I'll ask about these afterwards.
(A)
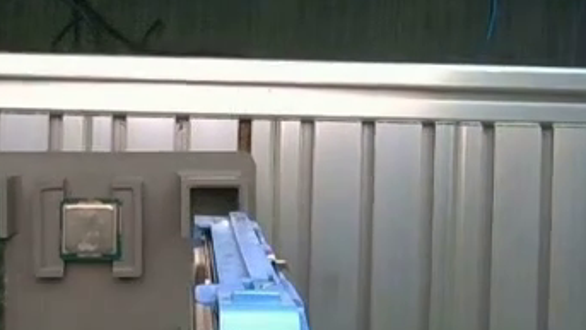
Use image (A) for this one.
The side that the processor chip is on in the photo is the left.
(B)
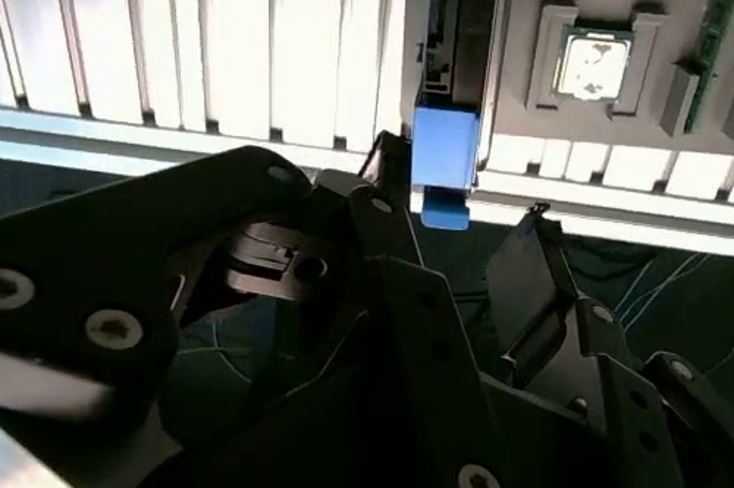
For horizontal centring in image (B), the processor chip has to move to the left.
